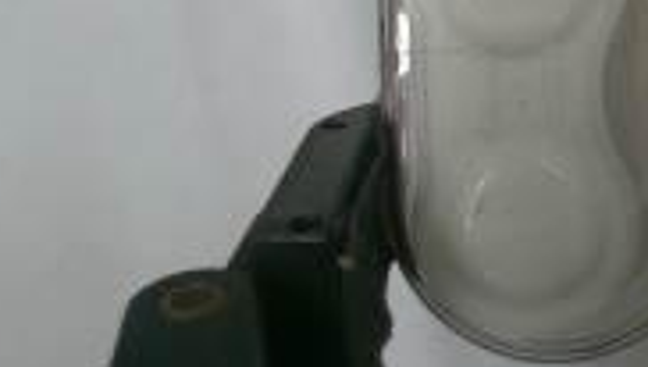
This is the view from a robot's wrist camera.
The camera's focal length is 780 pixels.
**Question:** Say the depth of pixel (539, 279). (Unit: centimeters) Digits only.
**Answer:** 7.3

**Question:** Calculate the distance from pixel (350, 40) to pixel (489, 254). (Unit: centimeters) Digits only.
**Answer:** 18.4

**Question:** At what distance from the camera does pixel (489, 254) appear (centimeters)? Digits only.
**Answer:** 7.3

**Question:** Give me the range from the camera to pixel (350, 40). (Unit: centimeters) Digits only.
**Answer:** 25.0

